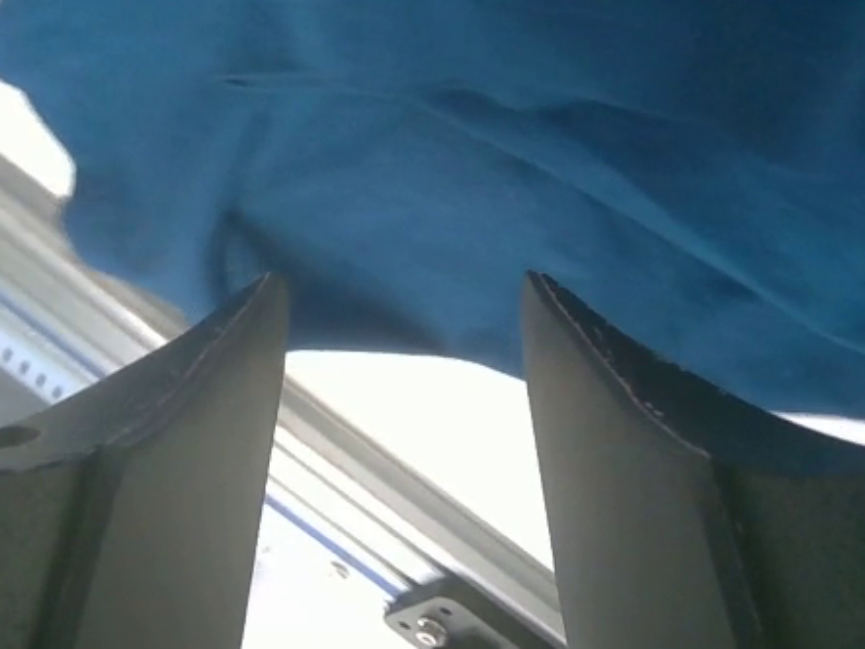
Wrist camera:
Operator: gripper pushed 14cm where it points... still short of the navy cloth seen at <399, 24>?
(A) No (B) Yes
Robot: (A) No
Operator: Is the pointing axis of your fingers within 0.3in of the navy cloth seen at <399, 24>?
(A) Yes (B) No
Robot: (B) No
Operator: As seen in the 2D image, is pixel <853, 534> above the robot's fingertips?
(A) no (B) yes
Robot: (A) no
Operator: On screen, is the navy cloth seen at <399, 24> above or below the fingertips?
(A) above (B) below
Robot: (A) above
